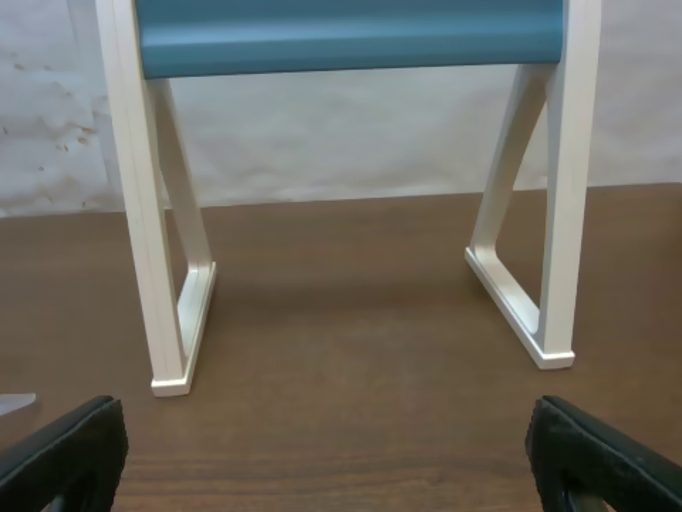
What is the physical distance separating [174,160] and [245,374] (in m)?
0.178

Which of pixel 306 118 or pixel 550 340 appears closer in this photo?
pixel 550 340

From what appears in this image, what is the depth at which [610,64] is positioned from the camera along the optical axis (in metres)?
0.601

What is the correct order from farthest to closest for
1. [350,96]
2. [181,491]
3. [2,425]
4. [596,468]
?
1. [350,96]
2. [2,425]
3. [181,491]
4. [596,468]

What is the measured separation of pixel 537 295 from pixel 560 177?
162 mm

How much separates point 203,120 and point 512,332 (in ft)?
1.414

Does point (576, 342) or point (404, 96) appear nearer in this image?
point (576, 342)

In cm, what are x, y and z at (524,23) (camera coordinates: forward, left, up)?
(28.7, -11.2, 14.2)

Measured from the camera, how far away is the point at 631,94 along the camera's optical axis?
622mm

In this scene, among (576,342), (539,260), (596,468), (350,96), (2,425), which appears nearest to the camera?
(596,468)

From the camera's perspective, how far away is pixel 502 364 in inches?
14.14

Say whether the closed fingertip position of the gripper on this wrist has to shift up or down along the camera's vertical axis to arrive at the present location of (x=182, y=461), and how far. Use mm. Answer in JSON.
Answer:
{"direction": "down", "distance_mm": 93}

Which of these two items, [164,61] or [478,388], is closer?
[164,61]

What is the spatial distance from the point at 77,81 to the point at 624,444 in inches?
24.82

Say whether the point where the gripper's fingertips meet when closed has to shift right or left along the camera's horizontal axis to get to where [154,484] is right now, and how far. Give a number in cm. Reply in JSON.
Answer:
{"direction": "left", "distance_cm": 10.9}

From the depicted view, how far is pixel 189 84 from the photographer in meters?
0.555

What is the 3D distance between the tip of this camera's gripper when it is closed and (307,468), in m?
0.208

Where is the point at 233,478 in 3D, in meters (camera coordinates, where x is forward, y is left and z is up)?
(0.276, 0.065, -0.134)

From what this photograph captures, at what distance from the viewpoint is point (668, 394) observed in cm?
33.1

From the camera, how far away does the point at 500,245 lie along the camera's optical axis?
52.3cm

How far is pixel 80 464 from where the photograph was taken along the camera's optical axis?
7.7 cm

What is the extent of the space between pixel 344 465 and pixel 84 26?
1.764 ft

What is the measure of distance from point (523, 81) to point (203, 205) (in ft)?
1.414

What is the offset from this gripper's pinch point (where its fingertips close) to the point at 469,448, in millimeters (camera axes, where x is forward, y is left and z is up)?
(196, -83, -86)

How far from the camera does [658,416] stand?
1.033 ft

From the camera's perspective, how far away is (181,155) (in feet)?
1.209

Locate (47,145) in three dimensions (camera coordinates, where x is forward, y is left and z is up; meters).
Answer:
(0.566, 0.366, 0.137)
